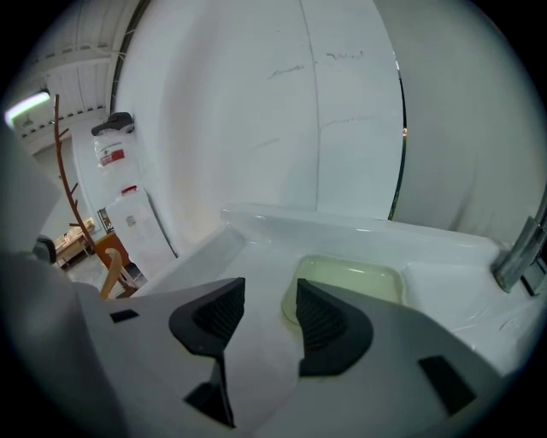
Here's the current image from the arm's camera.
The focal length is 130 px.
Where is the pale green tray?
In the white basin
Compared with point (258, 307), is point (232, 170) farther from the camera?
yes
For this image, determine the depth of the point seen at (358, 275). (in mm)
124 mm
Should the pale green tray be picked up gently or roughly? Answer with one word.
Gently
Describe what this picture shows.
A gripper with dark ribbed fingertips points toward a glossy white basin holding a pale green tray, with a white marbled panel behind and part of a room visible on the left.
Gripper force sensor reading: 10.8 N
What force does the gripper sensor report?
The gripper force sensor reports 10.8 N.
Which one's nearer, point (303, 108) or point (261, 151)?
point (303, 108)
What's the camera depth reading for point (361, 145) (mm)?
117 mm
